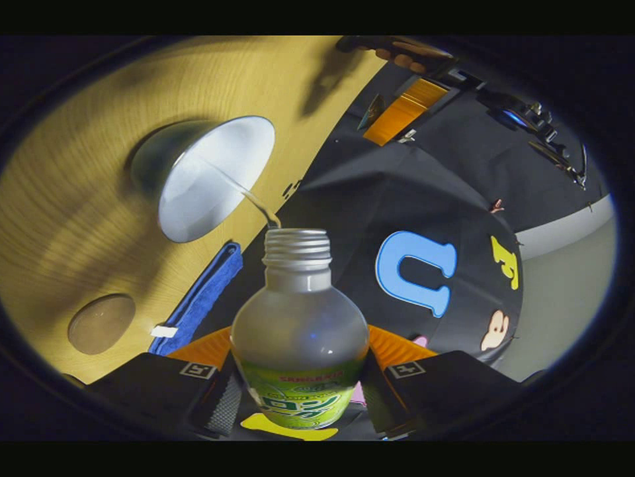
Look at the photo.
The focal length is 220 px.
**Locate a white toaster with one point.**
I can't see the white toaster here.

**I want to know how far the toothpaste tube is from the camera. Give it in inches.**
I don't see a toothpaste tube.

